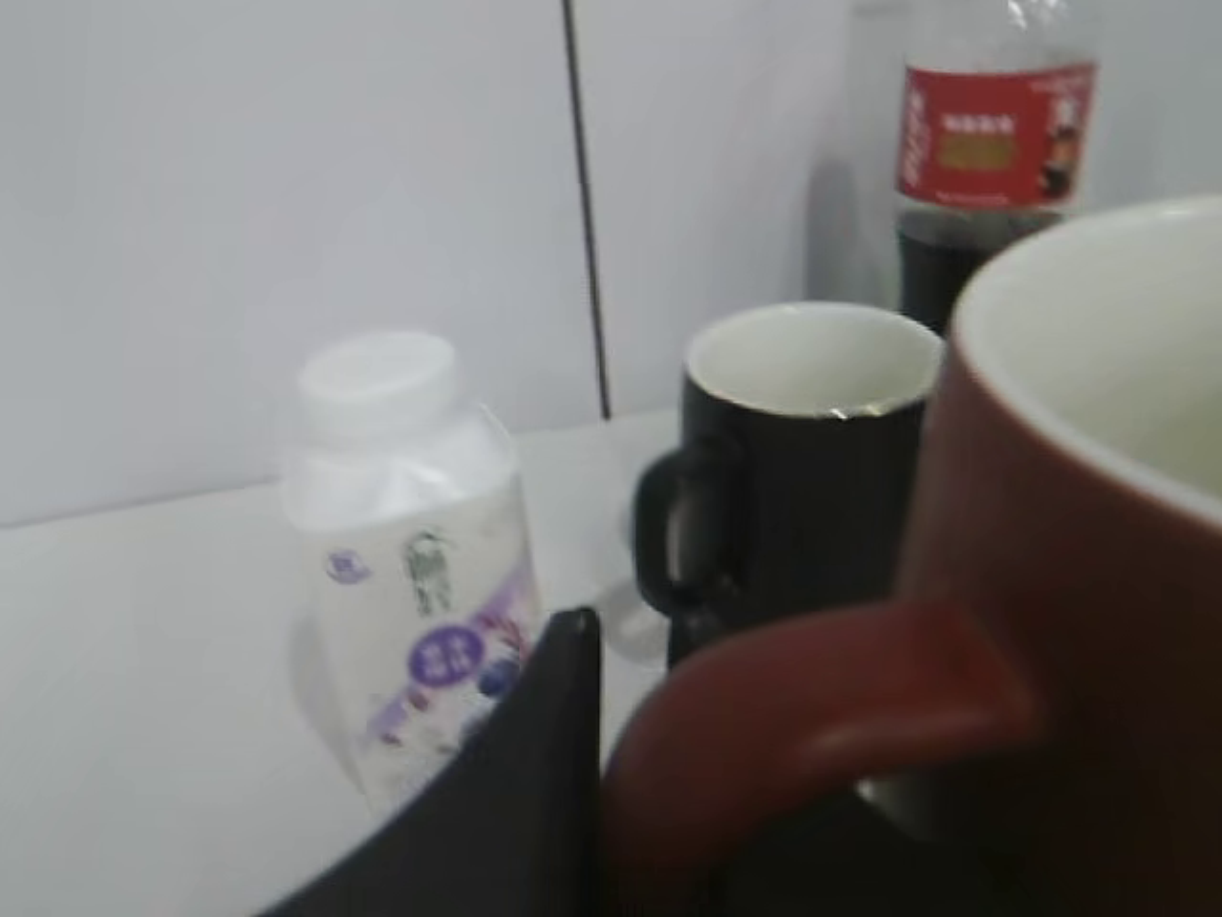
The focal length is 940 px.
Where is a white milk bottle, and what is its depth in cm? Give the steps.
Pixel: (411, 537)
Opposite edges: (312, 589), (528, 533)
Apparent size = √((528 - 312)² + (589 - 533)²) = 223 px
Actual size ≈ 5.3 cm
Distance from the camera = focal length · actual size / apparent size = 940 · 5.3 / 223 = 22.3 cm
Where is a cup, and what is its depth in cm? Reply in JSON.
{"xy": [1089, 575], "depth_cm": 6.3}
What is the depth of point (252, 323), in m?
0.39
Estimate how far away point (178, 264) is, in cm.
37.6
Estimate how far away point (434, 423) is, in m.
0.23
